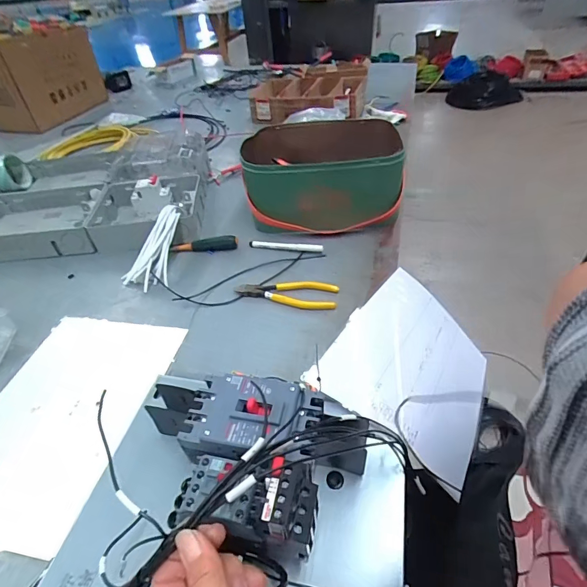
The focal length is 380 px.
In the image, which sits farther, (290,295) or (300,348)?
(290,295)

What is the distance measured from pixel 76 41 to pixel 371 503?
153.0 cm

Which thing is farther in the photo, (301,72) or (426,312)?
(301,72)

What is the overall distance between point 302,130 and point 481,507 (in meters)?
0.721

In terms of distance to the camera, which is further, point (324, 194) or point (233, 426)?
point (324, 194)

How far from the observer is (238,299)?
604 millimetres

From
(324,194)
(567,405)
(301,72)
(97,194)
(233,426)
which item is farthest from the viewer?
(301,72)

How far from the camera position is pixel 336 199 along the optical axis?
27.92 inches

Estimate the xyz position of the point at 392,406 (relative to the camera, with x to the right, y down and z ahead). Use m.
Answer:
(0.112, 0.128, 0.429)

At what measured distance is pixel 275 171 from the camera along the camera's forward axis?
65.9 centimetres

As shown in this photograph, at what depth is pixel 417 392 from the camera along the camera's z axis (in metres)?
0.459

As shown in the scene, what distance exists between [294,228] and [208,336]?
0.894 ft

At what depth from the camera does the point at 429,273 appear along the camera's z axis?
64.10 inches

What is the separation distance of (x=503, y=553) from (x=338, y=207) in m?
0.580

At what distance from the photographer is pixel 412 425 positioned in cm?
42.5

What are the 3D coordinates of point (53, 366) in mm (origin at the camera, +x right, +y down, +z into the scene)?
(-333, 101, 527)

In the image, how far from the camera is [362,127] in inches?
30.87

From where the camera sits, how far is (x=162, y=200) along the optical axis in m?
0.783

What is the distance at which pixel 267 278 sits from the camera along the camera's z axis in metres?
0.638

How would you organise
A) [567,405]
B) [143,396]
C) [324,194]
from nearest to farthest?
[567,405], [143,396], [324,194]

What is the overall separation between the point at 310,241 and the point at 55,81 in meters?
1.152

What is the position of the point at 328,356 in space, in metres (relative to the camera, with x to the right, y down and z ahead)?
(0.044, 0.079, 0.479)

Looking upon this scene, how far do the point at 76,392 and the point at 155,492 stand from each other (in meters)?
0.194
